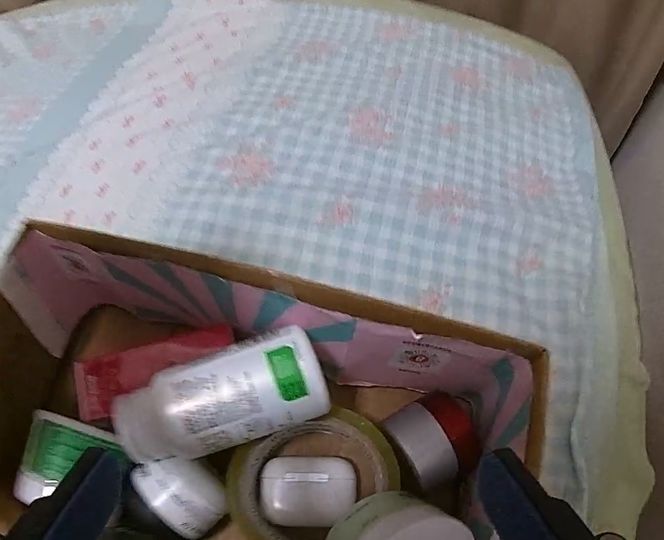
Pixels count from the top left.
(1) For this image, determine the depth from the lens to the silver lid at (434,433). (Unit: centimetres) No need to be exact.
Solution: Looks like 20 cm.
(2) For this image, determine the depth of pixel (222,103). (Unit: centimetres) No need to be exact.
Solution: Estimated at 39 cm.
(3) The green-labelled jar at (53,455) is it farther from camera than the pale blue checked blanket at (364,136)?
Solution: No
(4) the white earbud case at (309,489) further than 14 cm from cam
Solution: Yes
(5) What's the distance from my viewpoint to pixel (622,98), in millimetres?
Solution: Estimated at 537 mm.
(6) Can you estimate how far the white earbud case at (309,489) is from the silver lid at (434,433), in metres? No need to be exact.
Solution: The distance is about 0.07 m.
